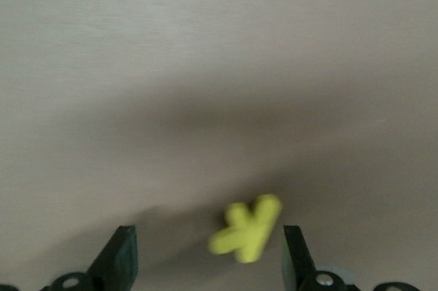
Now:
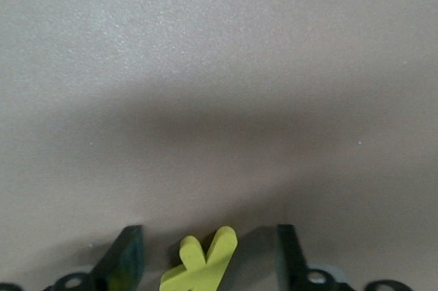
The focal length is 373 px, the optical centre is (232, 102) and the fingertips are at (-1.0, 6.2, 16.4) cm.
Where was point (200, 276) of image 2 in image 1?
[248, 235]
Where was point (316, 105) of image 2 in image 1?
[341, 89]
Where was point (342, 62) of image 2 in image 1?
[365, 51]
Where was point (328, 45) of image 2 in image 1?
[353, 37]
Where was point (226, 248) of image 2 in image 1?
[269, 212]
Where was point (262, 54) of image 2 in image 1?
[297, 46]
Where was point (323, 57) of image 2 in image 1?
[349, 48]
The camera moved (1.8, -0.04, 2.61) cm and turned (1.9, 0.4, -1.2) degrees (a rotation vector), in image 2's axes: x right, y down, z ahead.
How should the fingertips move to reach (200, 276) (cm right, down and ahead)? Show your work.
In image 1: (248, 235)
Lens distortion: small
With the camera's turn undone = (248, 235) rotated by (-1.9, -0.4, 1.2) degrees = (243, 249)
Disparity in x = 243 − 200 = 43 px
Pixels from centre = 243 − 232 = 11 px
Depth = (focal length × move right − pixels from centre × move ahead) ÷ disparity = (373 × 1.8 − 11 × 2.61) ÷ 43 = (671.4 − 28.71) ÷ 43 = 642.69 ÷ 43 = 14.9 cm
Right of the camera = (x − centre x) × depth ÷ focal length = (200 − 232) × 14.9 ÷ 373 = -1.3 cm
Down from the camera = (y − centre y) × depth ÷ focal length = (276 − 102) × 14.9 ÷ 373 = 7.0 cm
Offset = (right, down, depth) − fingertips = (-1.3, 7.0, 14.9) − (-1.0, 6.2, 16.4) = (-0.3, 0.8, -1.5) cm
Would the fingertips close on that exact spot? yes
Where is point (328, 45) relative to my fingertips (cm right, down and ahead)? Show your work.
In image 1: (353, 37)
Lens distortion: small
With the camera's turn undone = (353, 37) rotated by (-1.9, -0.4, 1.2) degrees = (351, 52)
Disparity in x = 351 − 328 = 23 px
Pixels from centre = 351 − 232 = 119 px
Depth = (focal length × move right − pixels from centre × move ahead) ÷ disparity = (373 × 1.8 − 119 × 2.61) ÷ 23 = (671.4 − 310.59) ÷ 23 = 360.81 ÷ 23 = 15.7 cm
Right of the camera = (x − centre x) × depth ÷ focal length = (328 − 232) × 15.7 ÷ 373 = 4.0 cm
Down from the camera = (y − centre y) × depth ÷ focal length = (45 − 102) × 15.7 ÷ 373 = -2.4 cm
Offset = (right, down, depth) − fingertips = (4.0, -2.4, 15.7) − (-1.0, 6.2, 16.4) = (5.0, -8.6, -0.7) cm
Would the fingertips close on that exact spot? no
